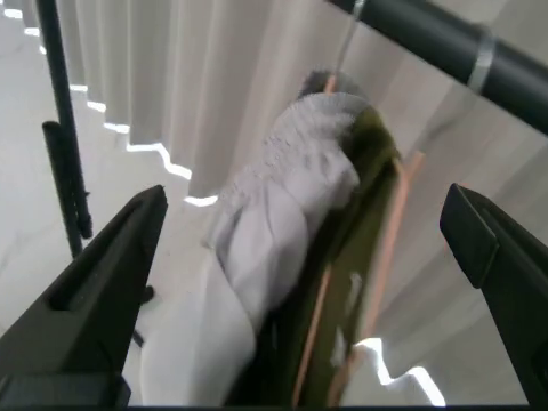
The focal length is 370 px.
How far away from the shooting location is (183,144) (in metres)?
1.546

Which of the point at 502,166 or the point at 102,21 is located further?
the point at 102,21

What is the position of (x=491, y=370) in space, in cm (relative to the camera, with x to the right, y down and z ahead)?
(60.6, 46.0, 100.6)

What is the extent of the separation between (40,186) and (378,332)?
4.449ft

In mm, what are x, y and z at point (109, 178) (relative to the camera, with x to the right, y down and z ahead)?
(-682, -111, 1527)

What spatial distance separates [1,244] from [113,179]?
0.458 metres

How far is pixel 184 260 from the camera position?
137.0cm

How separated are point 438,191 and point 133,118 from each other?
127.1 centimetres

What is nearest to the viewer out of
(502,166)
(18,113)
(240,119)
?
(502,166)

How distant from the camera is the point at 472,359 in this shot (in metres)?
1.037

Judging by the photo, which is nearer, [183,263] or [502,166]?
[502,166]

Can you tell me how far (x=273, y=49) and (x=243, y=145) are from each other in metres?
0.381

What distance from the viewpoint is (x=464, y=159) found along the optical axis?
82.1cm

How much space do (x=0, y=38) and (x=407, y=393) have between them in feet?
8.301

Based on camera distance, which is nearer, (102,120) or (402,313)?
(402,313)

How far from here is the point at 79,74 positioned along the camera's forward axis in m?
1.737

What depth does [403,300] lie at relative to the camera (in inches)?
43.45

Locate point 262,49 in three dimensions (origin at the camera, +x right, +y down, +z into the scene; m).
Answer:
(-0.034, -0.460, 1.084)

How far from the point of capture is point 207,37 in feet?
3.844

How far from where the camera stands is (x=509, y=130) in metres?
0.734

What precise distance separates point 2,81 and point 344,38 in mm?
1676

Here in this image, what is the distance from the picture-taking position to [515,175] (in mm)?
762

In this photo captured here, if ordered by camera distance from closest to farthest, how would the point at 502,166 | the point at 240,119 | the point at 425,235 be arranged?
1. the point at 502,166
2. the point at 425,235
3. the point at 240,119
